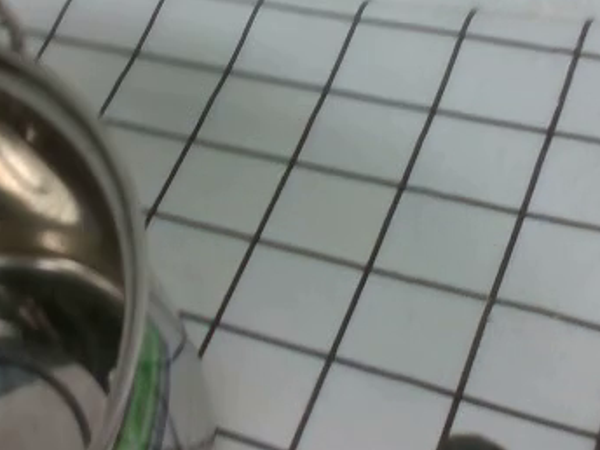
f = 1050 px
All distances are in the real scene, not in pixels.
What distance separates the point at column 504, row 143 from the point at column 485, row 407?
11.7 centimeters or so.

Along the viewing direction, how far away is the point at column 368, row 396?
39.0 centimeters from the camera.

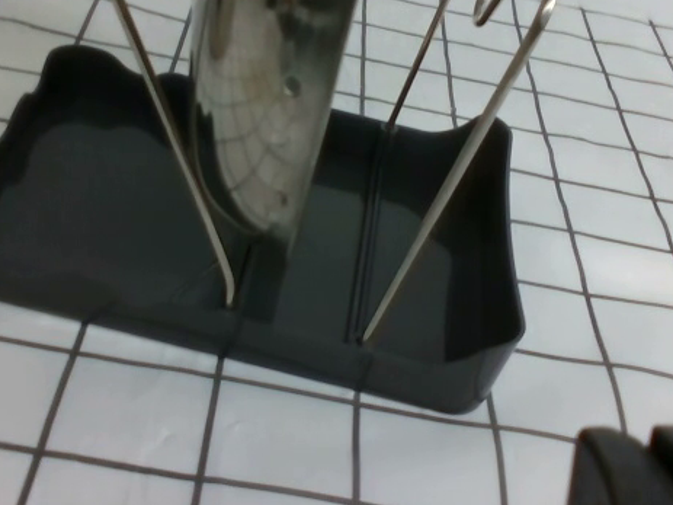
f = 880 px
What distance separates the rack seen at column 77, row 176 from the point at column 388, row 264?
13.6 centimeters or so.

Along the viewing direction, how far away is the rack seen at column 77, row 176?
36.7 centimeters from the camera.

